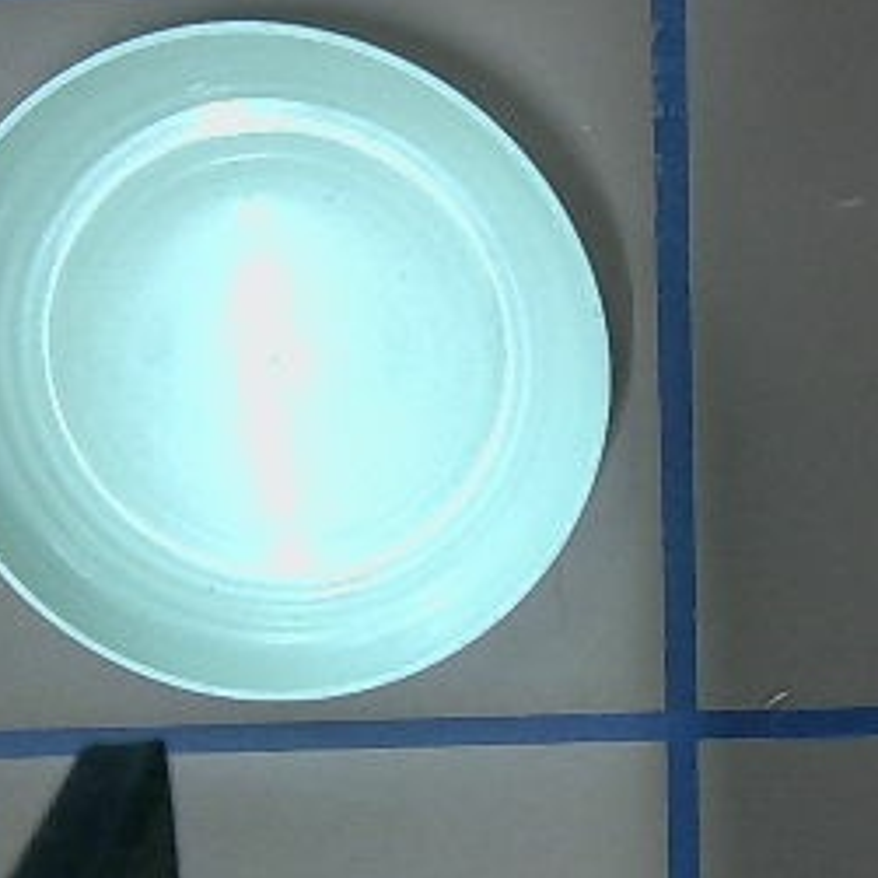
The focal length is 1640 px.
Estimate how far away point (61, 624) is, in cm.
48.1
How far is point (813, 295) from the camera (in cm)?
47.8
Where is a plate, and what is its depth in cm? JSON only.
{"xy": [264, 344], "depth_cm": 47.8}
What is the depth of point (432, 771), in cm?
52.1
